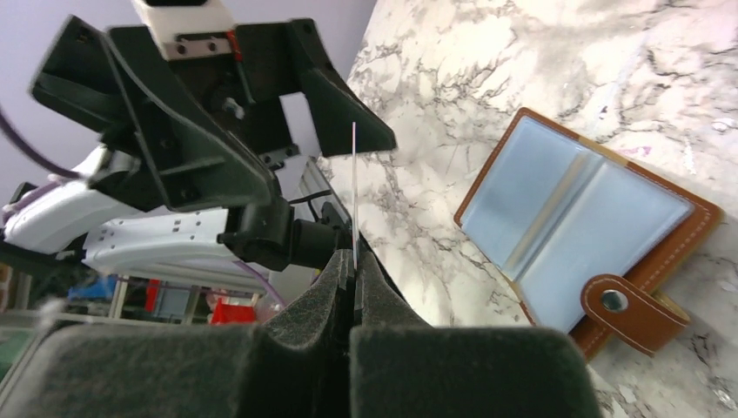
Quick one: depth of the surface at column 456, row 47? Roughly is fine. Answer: Around 39 centimetres.
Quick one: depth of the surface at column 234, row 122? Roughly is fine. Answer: Around 25 centimetres.
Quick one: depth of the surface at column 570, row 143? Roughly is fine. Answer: Around 23 centimetres.
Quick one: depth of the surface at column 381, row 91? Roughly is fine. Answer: Around 53 centimetres.
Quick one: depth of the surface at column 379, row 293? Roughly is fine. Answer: Around 10 centimetres.
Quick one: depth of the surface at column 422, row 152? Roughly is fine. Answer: Around 40 centimetres.
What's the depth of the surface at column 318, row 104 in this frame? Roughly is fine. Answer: About 27 centimetres.
